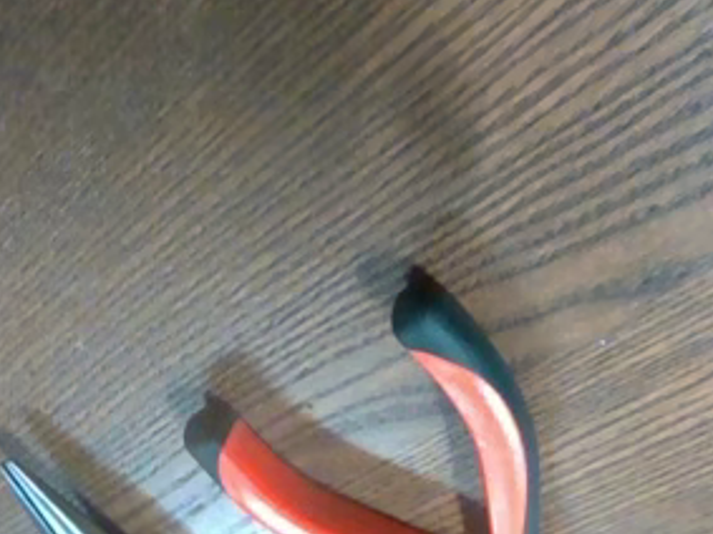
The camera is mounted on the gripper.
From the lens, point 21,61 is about 15.7 centimeters away.
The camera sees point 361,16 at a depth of 13.7 centimeters.
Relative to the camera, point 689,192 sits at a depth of 14.0 centimeters.
